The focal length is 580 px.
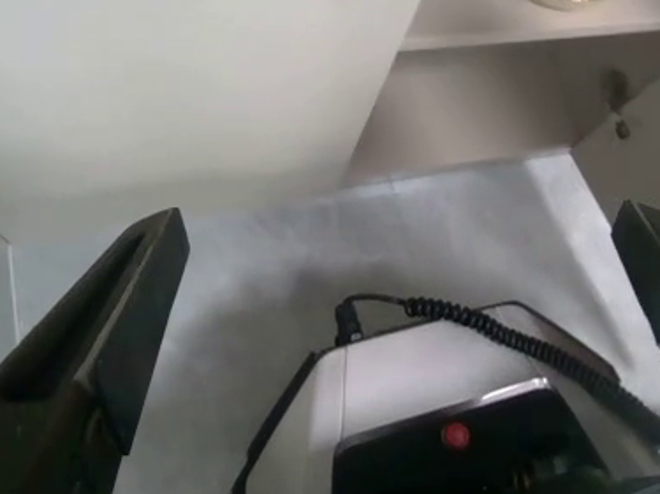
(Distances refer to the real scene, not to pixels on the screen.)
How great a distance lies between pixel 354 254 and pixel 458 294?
6.97 inches

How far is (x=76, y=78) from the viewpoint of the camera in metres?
0.415

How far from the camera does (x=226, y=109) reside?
0.504 metres

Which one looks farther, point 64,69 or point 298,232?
point 298,232

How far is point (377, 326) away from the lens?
64.1cm

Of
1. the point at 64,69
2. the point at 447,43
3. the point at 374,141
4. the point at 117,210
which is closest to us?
the point at 64,69

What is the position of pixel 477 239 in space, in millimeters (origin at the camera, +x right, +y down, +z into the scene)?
(245, -12, 937)

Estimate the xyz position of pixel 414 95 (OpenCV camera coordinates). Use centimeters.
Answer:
(12.8, -22.6, 85.4)

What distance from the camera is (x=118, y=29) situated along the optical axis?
0.376 metres

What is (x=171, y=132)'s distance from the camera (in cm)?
52.4

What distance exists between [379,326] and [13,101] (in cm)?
40.5

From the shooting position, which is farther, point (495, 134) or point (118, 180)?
point (495, 134)

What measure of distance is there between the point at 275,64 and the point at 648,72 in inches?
21.36

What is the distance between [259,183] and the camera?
0.688 m

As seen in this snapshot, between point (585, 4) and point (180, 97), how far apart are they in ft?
1.311

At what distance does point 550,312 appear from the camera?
915 mm

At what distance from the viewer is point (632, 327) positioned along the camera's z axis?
3.039ft

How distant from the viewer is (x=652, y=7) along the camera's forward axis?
57.4 cm

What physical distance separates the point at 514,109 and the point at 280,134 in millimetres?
467

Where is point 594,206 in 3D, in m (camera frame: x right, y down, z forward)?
(0.472, -0.072, 0.999)

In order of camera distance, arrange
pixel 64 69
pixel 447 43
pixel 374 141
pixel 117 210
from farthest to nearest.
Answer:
pixel 374 141, pixel 117 210, pixel 447 43, pixel 64 69

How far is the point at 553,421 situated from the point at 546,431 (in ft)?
0.046

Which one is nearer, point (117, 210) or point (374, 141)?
point (117, 210)
